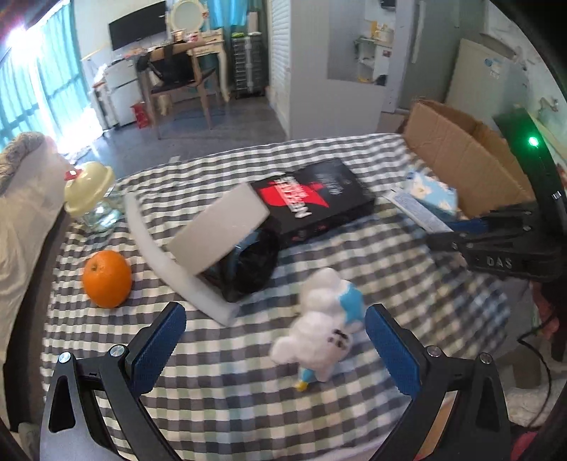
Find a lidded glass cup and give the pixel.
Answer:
(92, 199)

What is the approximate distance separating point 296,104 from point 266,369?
4.205 ft

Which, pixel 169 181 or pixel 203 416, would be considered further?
pixel 169 181

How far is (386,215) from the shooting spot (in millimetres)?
224

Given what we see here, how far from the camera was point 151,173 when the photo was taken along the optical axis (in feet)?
0.903

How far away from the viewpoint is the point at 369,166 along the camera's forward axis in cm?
27.2

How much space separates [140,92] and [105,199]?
7.941 ft

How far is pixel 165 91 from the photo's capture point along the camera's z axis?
1.132 metres

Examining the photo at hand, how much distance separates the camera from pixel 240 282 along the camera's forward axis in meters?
0.159

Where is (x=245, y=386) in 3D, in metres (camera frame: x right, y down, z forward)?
(-0.022, 0.104, 0.132)

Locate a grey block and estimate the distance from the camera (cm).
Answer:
[220, 231], 13.5 cm

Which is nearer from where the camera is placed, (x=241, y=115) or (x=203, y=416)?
(x=203, y=416)

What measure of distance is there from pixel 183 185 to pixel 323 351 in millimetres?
252

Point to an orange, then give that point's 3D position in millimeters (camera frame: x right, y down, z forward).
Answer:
[106,278], at (-149, 32, 149)

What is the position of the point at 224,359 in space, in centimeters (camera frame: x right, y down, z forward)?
(-3.8, 8.8, 14.4)

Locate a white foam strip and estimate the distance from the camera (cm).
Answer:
(158, 263), 18.8 cm

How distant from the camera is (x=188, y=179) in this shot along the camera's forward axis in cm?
27.1

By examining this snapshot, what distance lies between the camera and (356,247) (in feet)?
0.661

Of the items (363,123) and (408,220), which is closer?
(408,220)

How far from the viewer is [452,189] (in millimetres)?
208

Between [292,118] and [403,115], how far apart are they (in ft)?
2.724

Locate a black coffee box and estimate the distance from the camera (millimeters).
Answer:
[312,199], 208 millimeters
